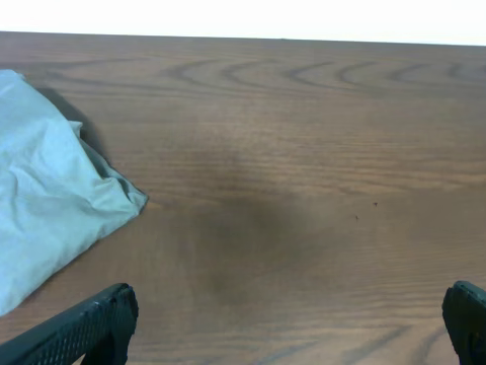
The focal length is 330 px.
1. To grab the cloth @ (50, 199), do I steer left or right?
left
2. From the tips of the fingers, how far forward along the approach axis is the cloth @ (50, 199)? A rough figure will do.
24cm
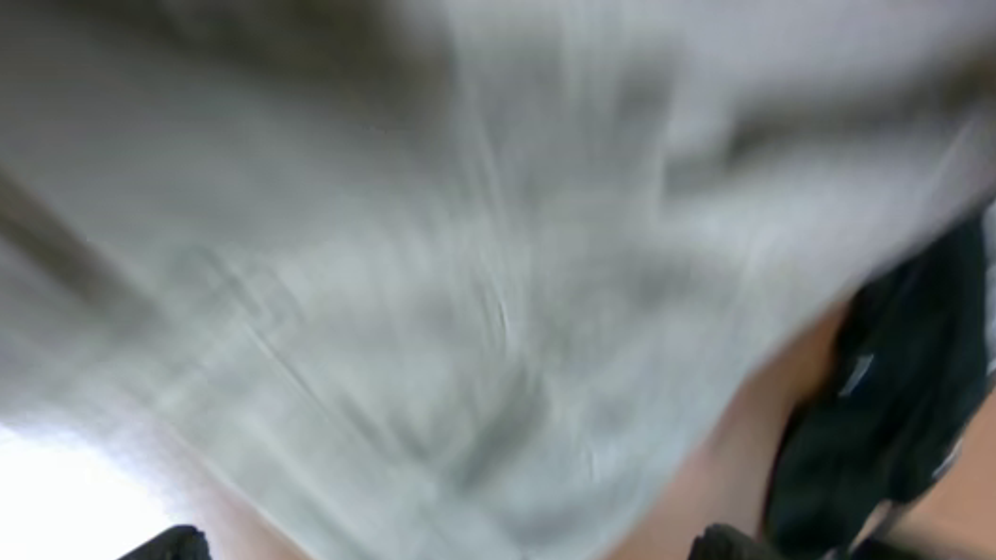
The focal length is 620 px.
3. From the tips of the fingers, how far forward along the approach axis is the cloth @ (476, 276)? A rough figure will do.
14cm
